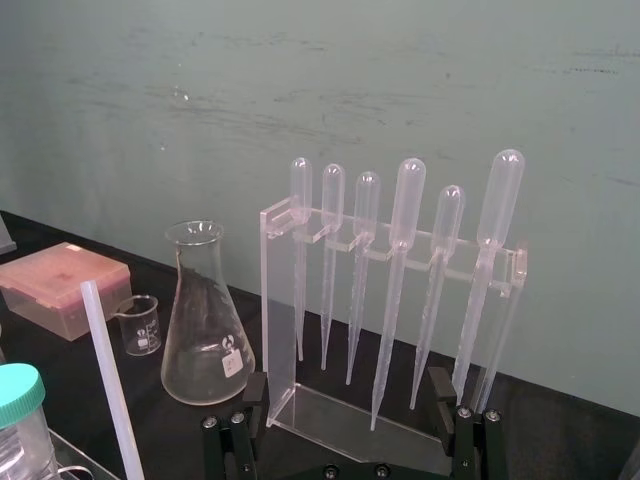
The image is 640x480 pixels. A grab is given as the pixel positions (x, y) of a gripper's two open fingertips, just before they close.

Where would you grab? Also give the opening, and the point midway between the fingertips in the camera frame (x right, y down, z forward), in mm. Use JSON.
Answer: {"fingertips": [[108, 337], [171, 322]], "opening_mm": 60, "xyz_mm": [-187, 86, 401]}

